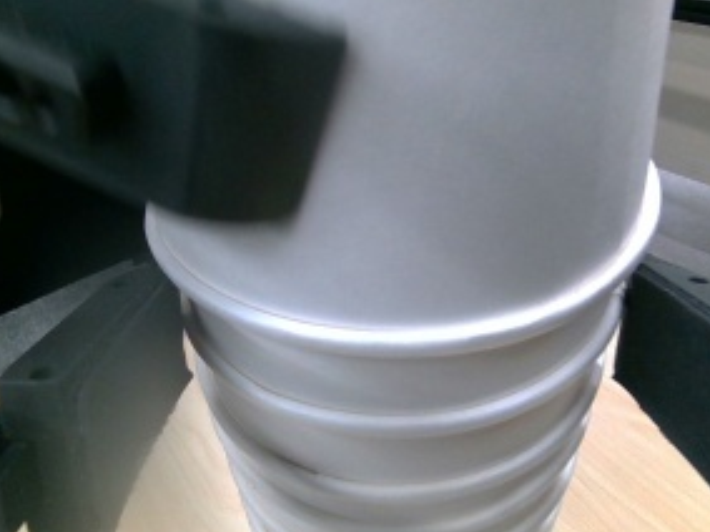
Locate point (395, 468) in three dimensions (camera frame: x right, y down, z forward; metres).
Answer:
(0.006, 0.029, 0.078)

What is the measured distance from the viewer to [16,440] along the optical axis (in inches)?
2.55

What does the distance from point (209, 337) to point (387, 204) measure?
0.125 ft

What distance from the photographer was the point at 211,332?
78 mm

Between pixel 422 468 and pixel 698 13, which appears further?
pixel 698 13

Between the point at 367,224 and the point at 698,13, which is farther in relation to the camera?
the point at 698,13

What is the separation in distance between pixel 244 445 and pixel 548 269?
0.05 metres

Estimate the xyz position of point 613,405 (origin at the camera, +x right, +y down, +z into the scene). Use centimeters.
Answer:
(18.5, 10.0, 39.2)

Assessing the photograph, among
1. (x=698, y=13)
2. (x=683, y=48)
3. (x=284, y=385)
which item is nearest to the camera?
(x=284, y=385)

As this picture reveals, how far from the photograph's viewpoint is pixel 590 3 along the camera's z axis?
48mm

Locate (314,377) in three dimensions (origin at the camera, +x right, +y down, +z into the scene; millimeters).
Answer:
(-5, 14, 70)

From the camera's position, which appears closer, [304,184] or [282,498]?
[304,184]

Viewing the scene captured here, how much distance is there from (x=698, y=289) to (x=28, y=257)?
48.62 inches

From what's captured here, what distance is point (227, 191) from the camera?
2.17 inches

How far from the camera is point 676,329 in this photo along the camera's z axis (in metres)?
0.08

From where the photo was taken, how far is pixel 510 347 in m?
0.07

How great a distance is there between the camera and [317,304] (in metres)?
0.06

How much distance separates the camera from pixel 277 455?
0.08 metres

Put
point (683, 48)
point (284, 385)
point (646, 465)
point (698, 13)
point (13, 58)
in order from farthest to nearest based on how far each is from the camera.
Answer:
point (683, 48) → point (698, 13) → point (646, 465) → point (284, 385) → point (13, 58)

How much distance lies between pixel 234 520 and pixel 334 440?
0.31m

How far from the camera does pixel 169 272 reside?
0.07 m

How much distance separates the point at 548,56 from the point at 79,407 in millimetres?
63

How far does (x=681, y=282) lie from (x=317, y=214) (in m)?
0.06
